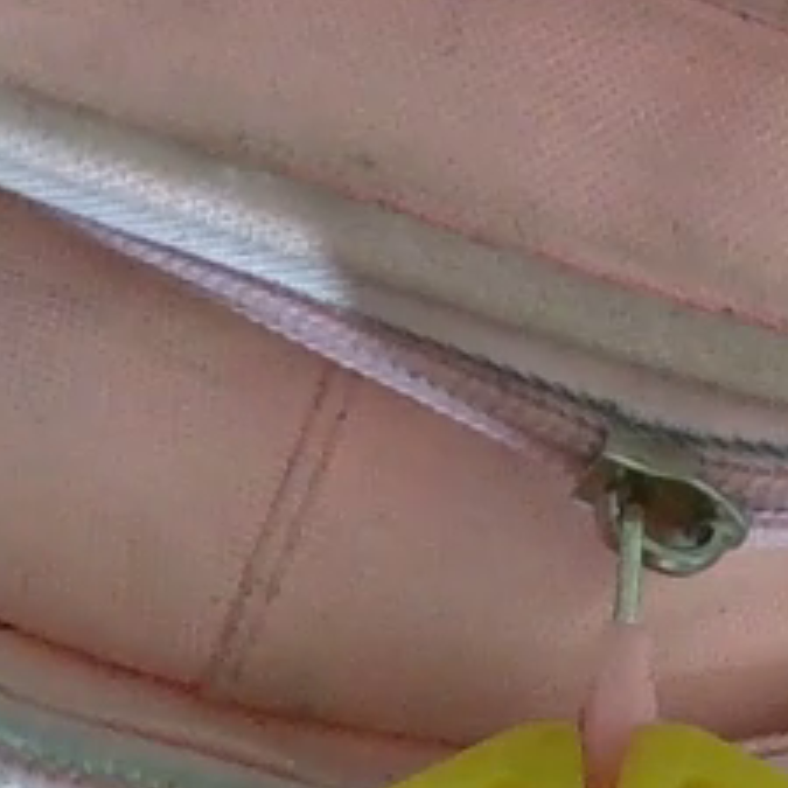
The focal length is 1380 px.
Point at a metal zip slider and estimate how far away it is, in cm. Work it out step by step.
Position in the image: (663, 523)
Edges: (604, 450), (686, 571)
Span in the image = √((686 − 604)² + (571 − 450)²) = 146 px
Actual span ≈ 1.3 cm
Depth = focal length × actual span ÷ span in the image = 1380 × 1.3 ÷ 146 = 12.3 cm
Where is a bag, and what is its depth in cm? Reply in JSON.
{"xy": [229, 43], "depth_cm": 10.6}
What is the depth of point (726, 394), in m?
0.107
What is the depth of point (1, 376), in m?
0.114
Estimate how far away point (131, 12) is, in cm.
10.5
